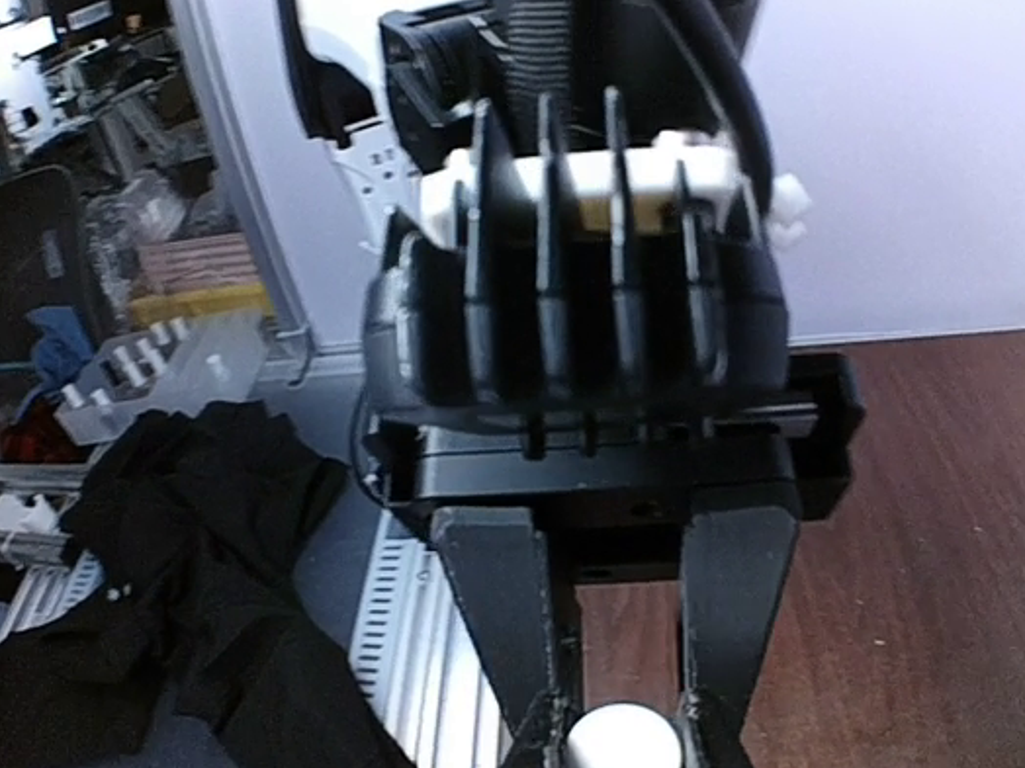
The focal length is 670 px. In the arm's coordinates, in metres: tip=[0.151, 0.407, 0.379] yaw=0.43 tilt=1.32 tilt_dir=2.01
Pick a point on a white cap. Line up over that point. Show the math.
White cap: at (626, 757)
Going straight down, the gripper lands at: (622, 722)
Error right in the picture ≈ 0.002 m
Error up in the picture ≈ -0.011 m
Picture right, in the arm's axes = (cos(yaw), sin(yaw)) = (cos(0.43), sin(0.43)) = (0.909, 0.417)
Picture up, in the arm's axes = (-sin(yaw), cos(yaw)) = (-0.417, 0.909)
Move = error right × picture right + error up × picture up = 0.002 × (0.909, 0.417) + (-0.011) × (-0.417, 0.909) = (0.006, -0.009) m
New position = tip + move = (0.151, 0.407) + (0.006, -0.009) = (0.157, 0.398) m
Length of the move = √(0.006² + (-0.009)²) = 0.011 m
Lined up before moving (within 0.02 m)? 0.011 < 0.02, so yes
